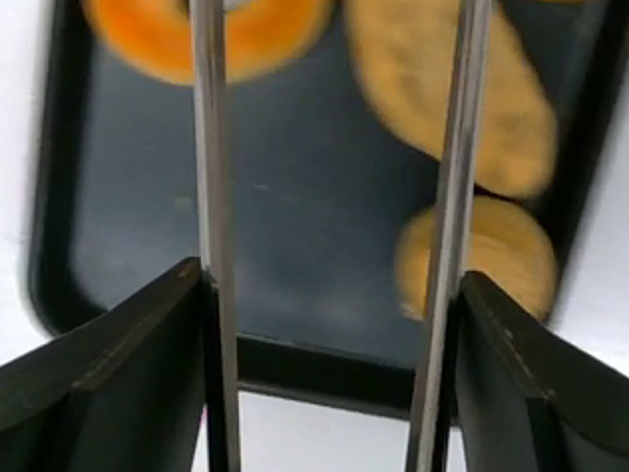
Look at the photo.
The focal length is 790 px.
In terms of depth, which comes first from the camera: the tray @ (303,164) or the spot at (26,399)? the spot at (26,399)
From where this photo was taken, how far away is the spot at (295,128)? 35.1cm
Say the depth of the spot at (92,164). 36.2cm
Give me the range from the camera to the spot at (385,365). 39.0cm
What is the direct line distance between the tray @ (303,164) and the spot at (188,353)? 22.9cm
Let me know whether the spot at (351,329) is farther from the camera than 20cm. yes
